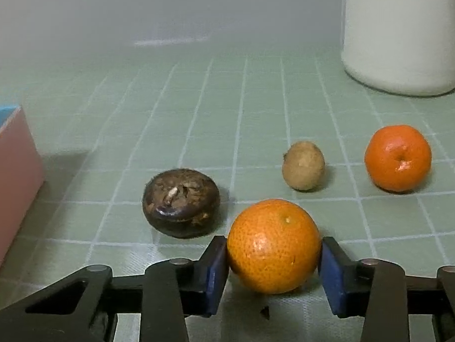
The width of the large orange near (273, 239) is 1.3 in.
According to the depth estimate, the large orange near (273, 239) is 5.0 in from the camera.
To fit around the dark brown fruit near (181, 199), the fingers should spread 1.5 in.
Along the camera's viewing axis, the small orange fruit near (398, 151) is 7.5 in out.
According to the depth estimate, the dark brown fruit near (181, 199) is 6.9 in from the camera.
